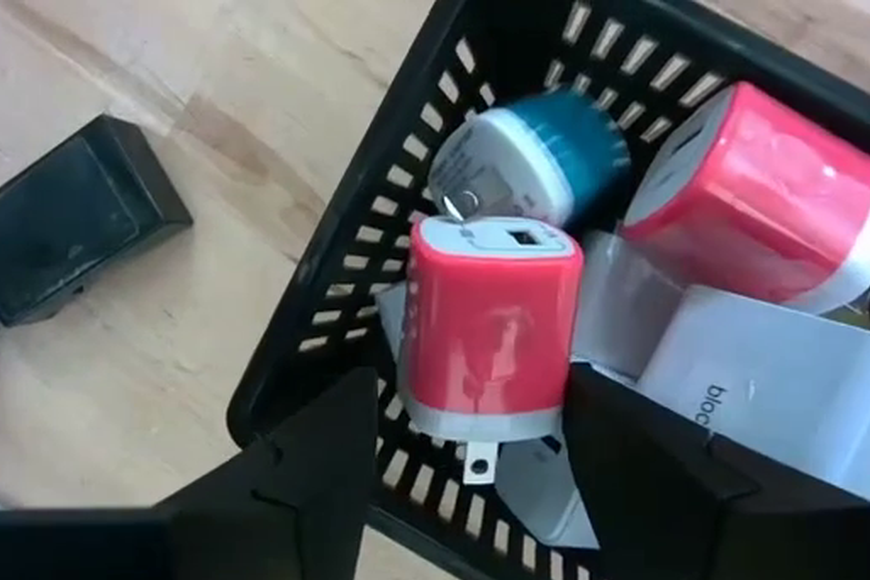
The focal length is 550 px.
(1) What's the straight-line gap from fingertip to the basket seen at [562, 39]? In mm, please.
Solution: 76 millimeters
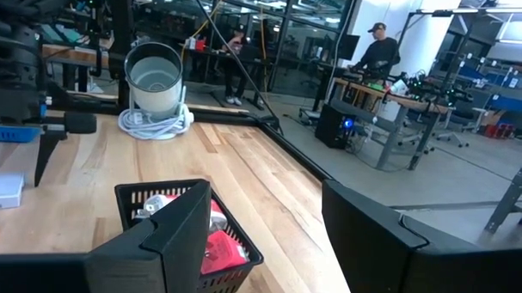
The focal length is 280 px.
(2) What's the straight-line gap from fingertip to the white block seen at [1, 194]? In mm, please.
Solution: 364 millimeters
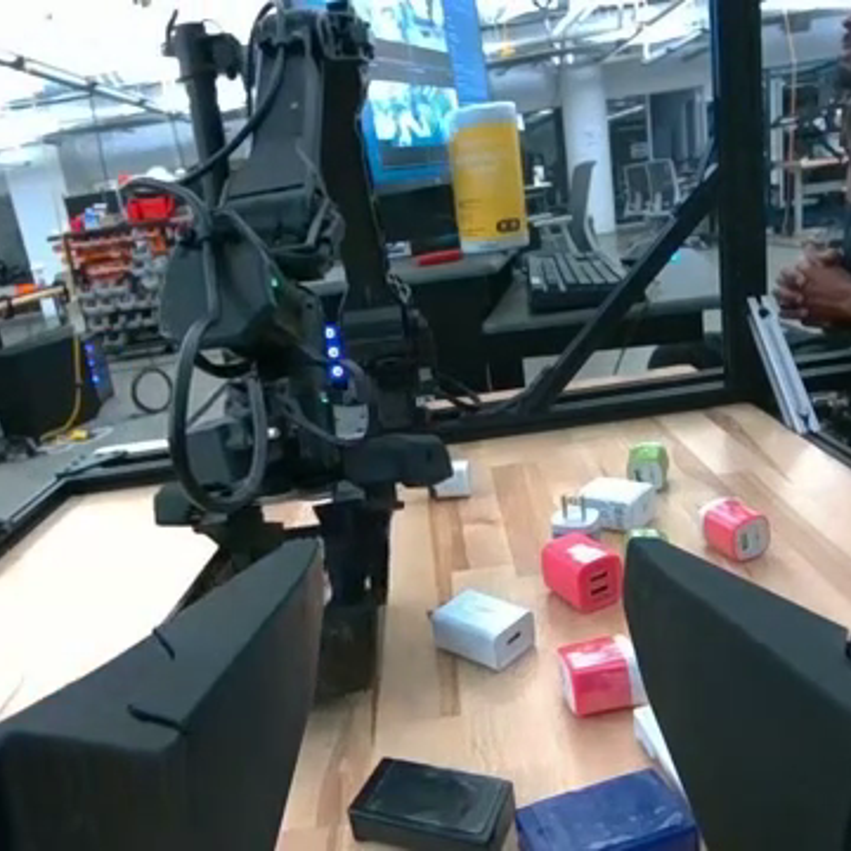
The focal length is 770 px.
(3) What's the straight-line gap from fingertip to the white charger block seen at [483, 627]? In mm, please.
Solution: 322 millimeters
